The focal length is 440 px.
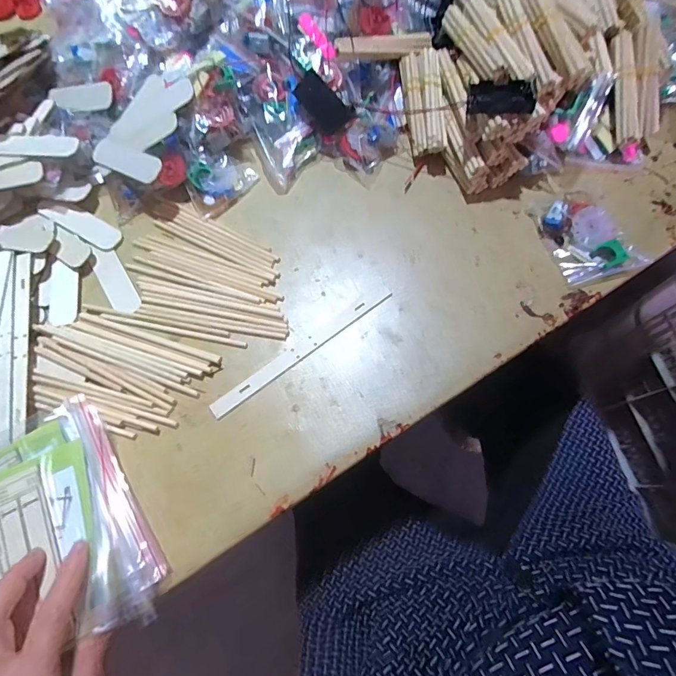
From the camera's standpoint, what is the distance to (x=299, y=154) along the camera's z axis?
47.1 cm

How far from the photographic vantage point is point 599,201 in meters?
0.453

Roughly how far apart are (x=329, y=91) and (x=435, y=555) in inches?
19.81

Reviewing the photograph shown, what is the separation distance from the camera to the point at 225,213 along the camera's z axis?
1.514 feet

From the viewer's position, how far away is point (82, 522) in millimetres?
328

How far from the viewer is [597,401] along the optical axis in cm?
74.9

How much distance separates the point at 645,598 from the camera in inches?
10.35

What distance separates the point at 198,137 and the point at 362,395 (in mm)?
315

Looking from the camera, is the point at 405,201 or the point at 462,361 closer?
the point at 462,361

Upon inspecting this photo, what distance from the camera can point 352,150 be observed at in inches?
18.15

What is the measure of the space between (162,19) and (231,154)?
149 millimetres

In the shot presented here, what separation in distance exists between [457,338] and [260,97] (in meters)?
0.329

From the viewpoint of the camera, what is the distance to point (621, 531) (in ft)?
1.528

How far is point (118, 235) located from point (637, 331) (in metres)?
0.704

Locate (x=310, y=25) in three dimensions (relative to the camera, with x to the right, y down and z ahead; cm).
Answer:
(-2.8, -32.1, 44.7)

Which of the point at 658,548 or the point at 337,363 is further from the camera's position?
the point at 658,548

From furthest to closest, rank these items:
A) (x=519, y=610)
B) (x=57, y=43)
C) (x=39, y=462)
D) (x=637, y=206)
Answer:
(x=57, y=43) → (x=637, y=206) → (x=519, y=610) → (x=39, y=462)

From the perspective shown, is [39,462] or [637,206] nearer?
[39,462]

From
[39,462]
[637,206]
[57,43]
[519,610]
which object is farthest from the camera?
[57,43]

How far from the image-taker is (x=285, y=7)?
45.2 cm

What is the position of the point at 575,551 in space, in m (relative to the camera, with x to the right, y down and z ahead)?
(0.235, 0.211, 0.432)

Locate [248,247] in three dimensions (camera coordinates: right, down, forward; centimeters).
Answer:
(-9.2, -9.2, 44.7)

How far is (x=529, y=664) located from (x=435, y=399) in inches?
7.50
